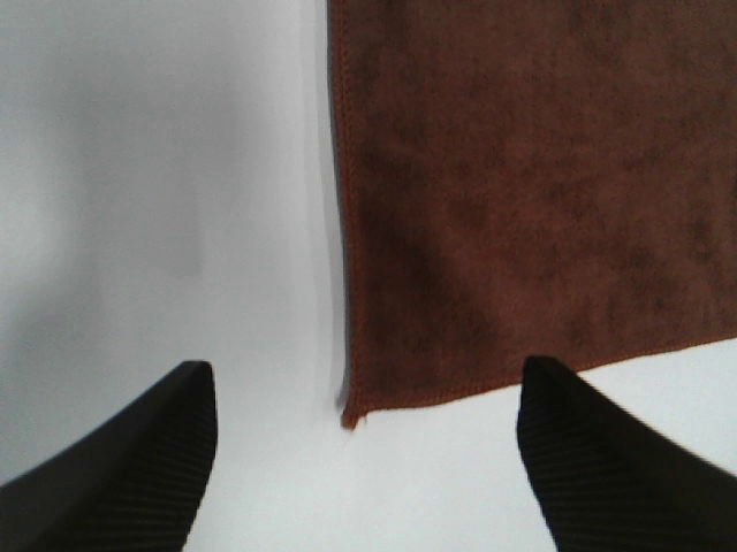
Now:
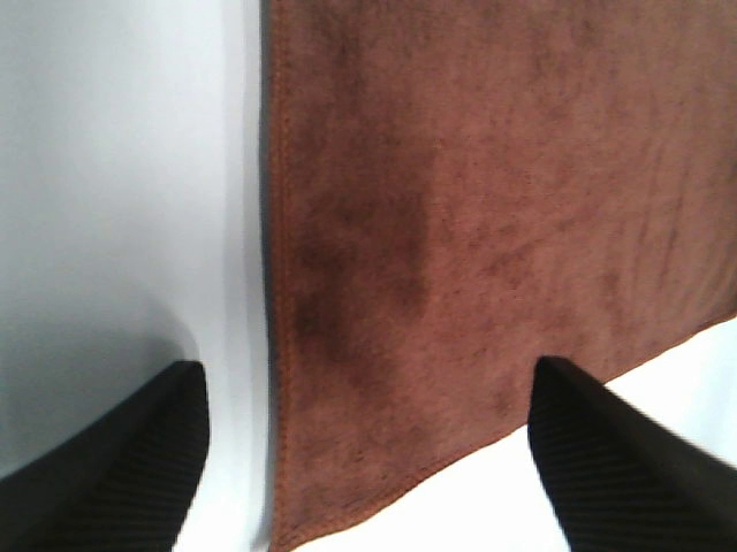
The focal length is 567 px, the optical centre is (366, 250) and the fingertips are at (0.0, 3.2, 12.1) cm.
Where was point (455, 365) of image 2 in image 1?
[518, 282]
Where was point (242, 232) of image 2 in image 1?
[317, 137]
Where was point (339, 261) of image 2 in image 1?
[395, 169]
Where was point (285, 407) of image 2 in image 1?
[355, 285]
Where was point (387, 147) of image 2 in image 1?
[433, 79]
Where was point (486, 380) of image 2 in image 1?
[555, 305]
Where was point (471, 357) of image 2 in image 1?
[536, 279]
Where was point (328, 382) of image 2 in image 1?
[392, 269]
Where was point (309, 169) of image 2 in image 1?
[365, 92]
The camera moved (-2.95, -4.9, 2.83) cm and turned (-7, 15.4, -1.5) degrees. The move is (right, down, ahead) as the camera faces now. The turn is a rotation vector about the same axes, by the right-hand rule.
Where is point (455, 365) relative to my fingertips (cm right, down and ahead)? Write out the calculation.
Same point in image 1: (518, 282)
Lens distortion: small
With the camera's turn undone = (518, 282) rotated by (7, -15.4, 1.5) degrees = (362, 214)
Disparity in y = 214 - 365 = -151 px
Pixels from centre = 214 - 250 = -36 px
Depth = (focal length · move down - pixels from centre · move ahead) / disparity = (567 · (-4.9) - (-36) · 2.83) / (-151) = (-2778.3 - (-101.88)) / (-151) = -2676.42 / (-151) = 17.7 cm
Right of the camera = (x - centre x) · depth / focal length = (455 - 366) · 17.7 / 567 = 2.8 cm
Down from the camera = (y - centre y) · depth / focal length = (365 - 250) · 17.7 / 567 = 3.6 cm
Offset = (right, down, depth) - fingertips = (2.8, 3.6, 17.7) - (0.0, 3.2, 12.1) = (2.8, 0.4, 5.6) cm
Would closing now pinch that exact spot? no
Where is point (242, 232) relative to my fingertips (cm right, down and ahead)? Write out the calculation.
Same point in image 1: (317, 137)
Lens distortion: small
With the camera's turn undone = (317, 137) rotated by (7, -15.4, 1.5) degrees = (155, 49)
Disparity in y = 49 - 232 = -183 px
Pixels from centre = 49 - 250 = -201 px
Depth = (focal length · move down - pixels from centre · move ahead) / disparity = (567 · (-4.9) - (-201) · 2.83) / (-183) = (-2778.3 - (-568.83)) / (-183) = -2209.47 / (-183) = 12.1 cm
Right of the camera = (x - centre x) · depth / focal length = (242 - 366) · 12.1 / 567 = -2.6 cm
Down from the camera = (y - centre y) · depth / focal length = (232 - 250) · 12.1 / 567 = -0.4 cm
Offset = (right, down, depth) - fingertips = (-2.6, -0.4, 12.1) - (0.0, 3.2, 12.1) = (-2.6, -3.6, 0.0) cm
Would closing now pinch that exact spot? no
